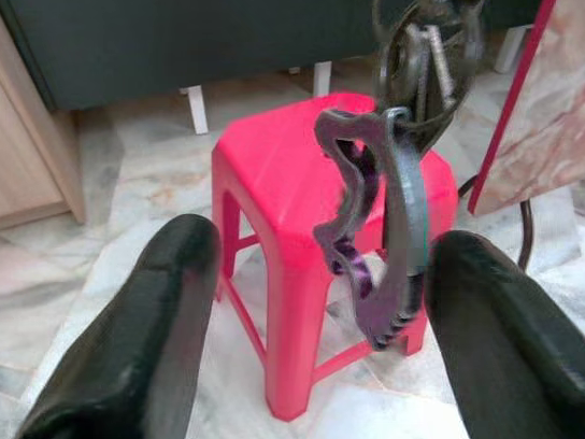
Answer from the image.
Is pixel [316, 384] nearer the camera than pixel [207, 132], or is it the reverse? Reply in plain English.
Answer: Closer: pixel [316, 384]
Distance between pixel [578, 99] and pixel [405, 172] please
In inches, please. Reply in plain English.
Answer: Somewhere around 29.7 in.
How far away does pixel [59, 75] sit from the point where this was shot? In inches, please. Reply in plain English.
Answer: The depth is 38.9 in.
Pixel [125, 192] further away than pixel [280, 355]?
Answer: yes
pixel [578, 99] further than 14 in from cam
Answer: yes
